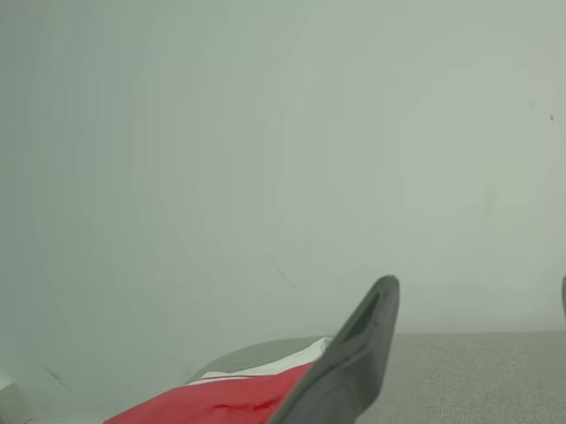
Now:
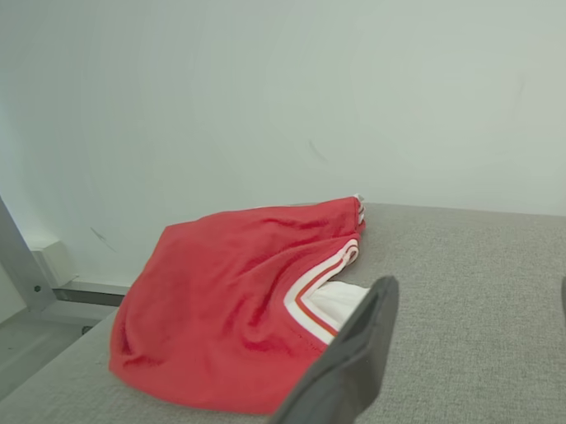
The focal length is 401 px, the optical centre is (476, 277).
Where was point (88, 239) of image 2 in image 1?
[42, 380]
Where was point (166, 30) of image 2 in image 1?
[125, 171]
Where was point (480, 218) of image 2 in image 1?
[456, 351]
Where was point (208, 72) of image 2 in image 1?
[168, 208]
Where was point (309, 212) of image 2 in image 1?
[265, 385]
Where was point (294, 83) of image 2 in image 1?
[258, 213]
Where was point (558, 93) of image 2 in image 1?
[524, 204]
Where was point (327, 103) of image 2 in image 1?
[292, 229]
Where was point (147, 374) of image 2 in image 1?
out of view
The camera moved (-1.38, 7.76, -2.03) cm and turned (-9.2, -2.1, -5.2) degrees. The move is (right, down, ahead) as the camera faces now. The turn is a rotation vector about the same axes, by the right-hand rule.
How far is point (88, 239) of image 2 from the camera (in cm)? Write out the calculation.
Match in image 1: (42, 380)
Lens distortion: too large to triangulate
Depth ≈ 76.1 cm
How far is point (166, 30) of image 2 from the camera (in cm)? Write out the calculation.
Match in image 1: (125, 171)
Lens distortion: too large to triangulate
Depth ≈ 57.9 cm
